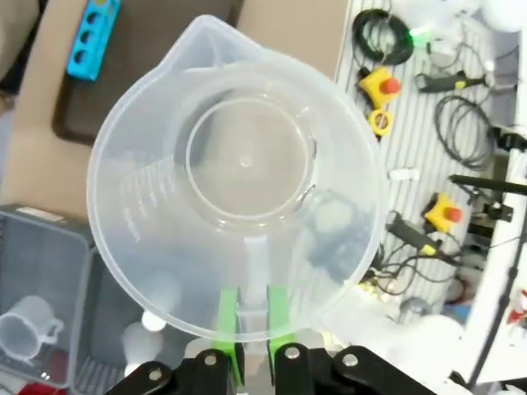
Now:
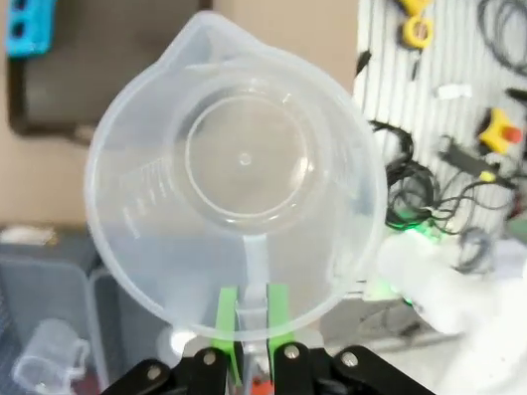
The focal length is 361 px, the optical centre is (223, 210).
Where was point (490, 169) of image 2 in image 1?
[433, 244]
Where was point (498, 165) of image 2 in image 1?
[441, 241]
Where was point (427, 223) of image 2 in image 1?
[369, 283]
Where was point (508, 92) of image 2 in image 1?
[454, 177]
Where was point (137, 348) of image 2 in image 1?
[104, 341]
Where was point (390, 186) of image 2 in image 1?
[340, 245]
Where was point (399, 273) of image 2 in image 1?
[341, 320]
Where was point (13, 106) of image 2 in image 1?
[60, 112]
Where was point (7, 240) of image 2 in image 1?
[25, 212]
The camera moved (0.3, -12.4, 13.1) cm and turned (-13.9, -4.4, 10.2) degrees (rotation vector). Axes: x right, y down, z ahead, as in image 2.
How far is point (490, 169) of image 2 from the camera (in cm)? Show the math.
In image 1: (433, 244)
Lens distortion: too large to triangulate
Depth by eye ≈ 64.2 cm
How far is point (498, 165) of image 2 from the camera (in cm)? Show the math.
In image 1: (441, 241)
Lens distortion: too large to triangulate
Depth by eye ≈ 64.9 cm
